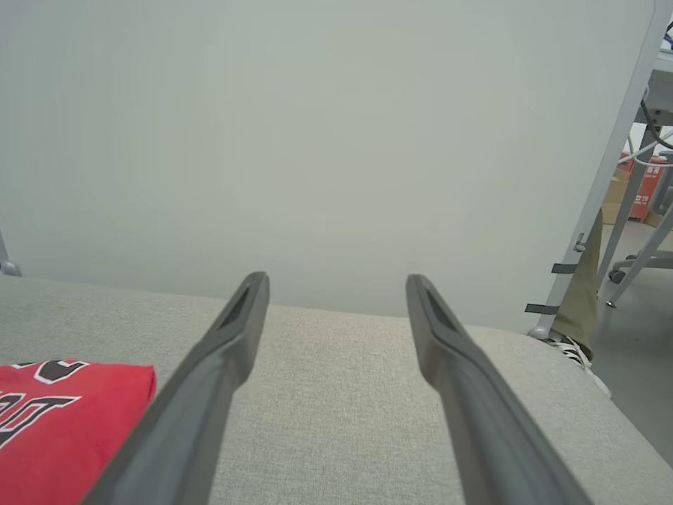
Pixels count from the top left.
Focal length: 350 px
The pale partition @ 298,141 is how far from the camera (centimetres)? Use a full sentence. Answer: Along the camera's viewing axis, the pale partition @ 298,141 is 60.0cm out.
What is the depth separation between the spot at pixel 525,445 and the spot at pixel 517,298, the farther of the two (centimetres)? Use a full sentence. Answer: Seen from the camera, the spot at pixel 517,298 lies further off than the spot at pixel 525,445 by about 64.5cm.
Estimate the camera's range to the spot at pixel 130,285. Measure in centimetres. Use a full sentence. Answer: The spot at pixel 130,285 sits 74.2cm from the camera.
